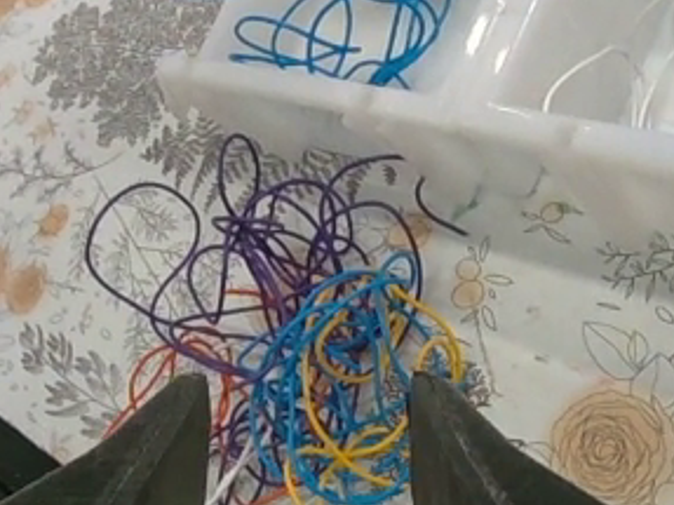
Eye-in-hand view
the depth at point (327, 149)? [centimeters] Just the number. 39.2
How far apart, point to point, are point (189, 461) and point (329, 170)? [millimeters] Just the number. 284
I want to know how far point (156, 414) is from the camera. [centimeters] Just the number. 12.3
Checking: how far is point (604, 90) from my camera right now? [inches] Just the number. 12.3
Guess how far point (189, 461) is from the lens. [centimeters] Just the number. 12.4
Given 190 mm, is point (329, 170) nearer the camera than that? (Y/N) N.
